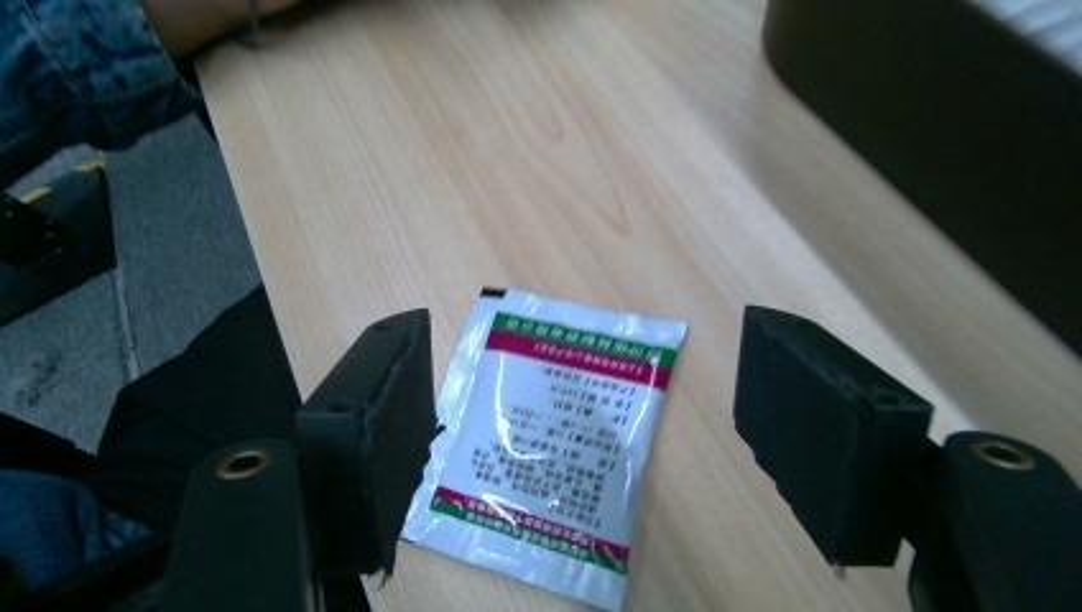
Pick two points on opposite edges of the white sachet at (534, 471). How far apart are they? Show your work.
Real size ≈ 8.2 cm
Endpoints: (511, 575), (573, 304)
Size in pixels = √((573 - 511)² + (575 - 304)²) = 278 px
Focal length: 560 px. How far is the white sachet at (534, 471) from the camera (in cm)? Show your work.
Depth = focal length × real size / size in pixels = 560 × 8.2 / 278 = 16.5 cm
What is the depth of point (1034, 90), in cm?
12.1
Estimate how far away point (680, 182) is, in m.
0.192
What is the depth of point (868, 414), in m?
0.067
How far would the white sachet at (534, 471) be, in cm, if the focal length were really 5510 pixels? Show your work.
Depth = focal length × real size / size in pixels = 5510 × 8.2 / 278 = 162.5 cm
